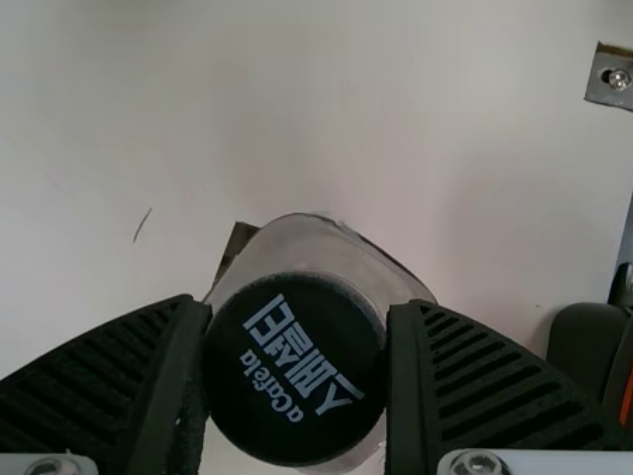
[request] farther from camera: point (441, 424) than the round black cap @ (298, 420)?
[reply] no
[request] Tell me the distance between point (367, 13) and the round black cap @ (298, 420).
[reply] about 0.300m
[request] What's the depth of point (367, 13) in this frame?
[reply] about 0.352m
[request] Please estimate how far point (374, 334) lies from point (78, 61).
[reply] about 0.335m
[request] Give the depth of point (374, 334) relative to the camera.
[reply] about 0.113m
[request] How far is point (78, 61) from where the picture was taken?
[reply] about 0.370m
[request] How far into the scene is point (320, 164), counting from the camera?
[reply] about 0.338m
